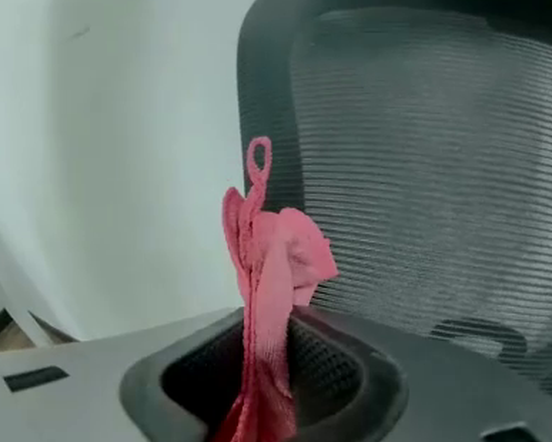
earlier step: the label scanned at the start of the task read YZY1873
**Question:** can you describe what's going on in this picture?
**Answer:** a pinkish-red cloth with a hanging loop is bunched up at the gripper, at the bottom of the view. behind it on the right is a dark mesh panel that looks like a chair back, and on the left is a plain pale surface.

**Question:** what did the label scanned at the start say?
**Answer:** YZY1873

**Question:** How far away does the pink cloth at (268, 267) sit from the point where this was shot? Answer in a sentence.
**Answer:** The pink cloth at (268, 267) is at a depth of 0.10 metres.

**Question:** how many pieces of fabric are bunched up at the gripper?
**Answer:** just one

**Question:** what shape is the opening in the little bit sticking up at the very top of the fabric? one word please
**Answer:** oval

